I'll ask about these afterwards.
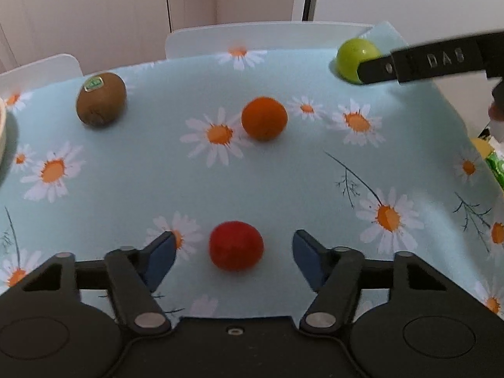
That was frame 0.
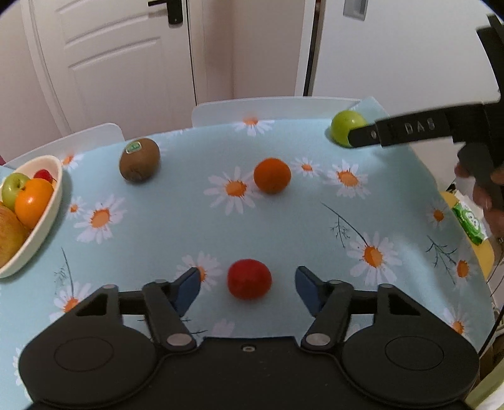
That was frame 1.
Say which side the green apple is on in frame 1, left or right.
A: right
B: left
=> A
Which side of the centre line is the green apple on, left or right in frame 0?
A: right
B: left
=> A
